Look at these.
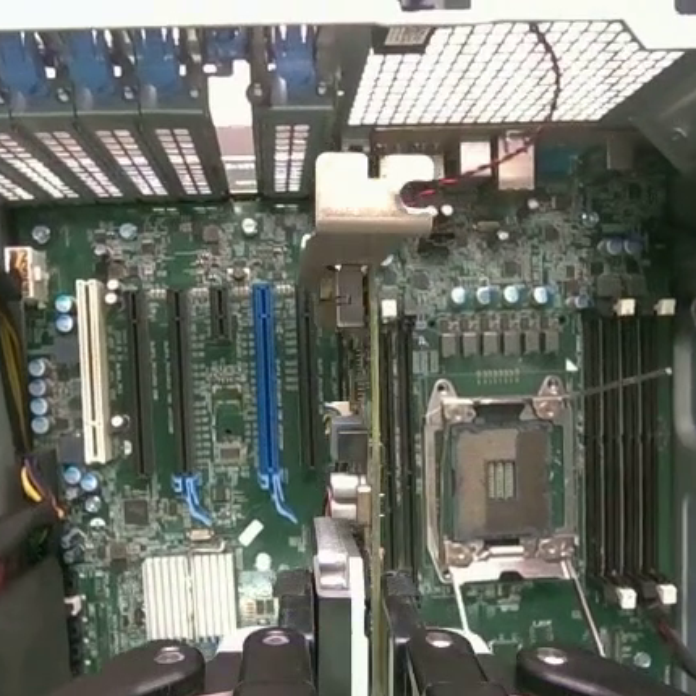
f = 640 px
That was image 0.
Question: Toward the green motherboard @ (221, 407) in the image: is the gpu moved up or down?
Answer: up

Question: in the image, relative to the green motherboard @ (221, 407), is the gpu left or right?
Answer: right

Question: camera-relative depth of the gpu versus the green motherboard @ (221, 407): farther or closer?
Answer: closer

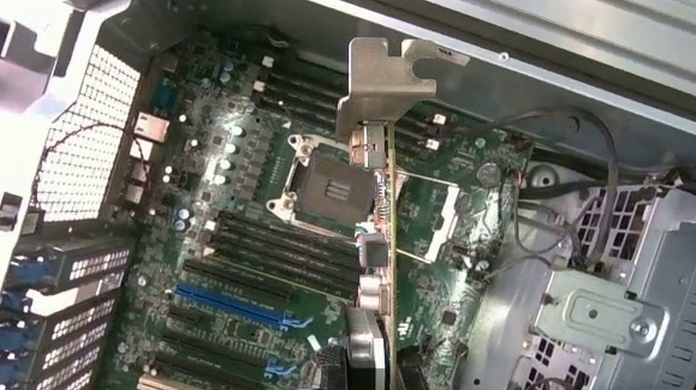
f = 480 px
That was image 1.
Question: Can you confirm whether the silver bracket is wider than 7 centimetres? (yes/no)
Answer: No

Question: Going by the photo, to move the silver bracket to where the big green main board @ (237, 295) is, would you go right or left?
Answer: left

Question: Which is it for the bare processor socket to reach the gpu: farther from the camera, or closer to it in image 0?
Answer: closer

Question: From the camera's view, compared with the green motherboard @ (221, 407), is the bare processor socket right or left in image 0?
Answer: right

